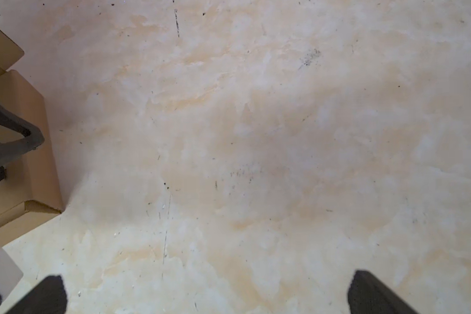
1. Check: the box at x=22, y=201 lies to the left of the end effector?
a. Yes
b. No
a
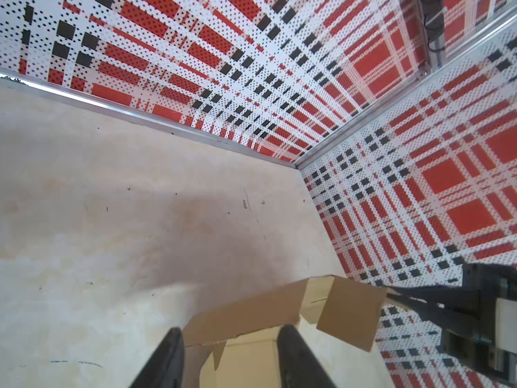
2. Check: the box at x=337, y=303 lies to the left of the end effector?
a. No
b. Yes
a
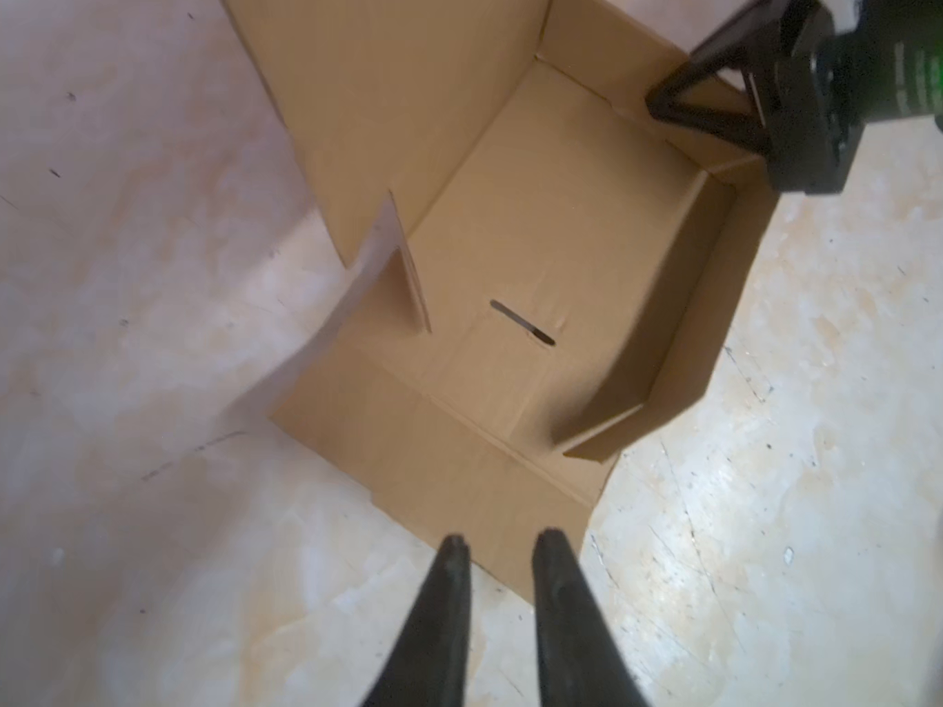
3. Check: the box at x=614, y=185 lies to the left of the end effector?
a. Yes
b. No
b
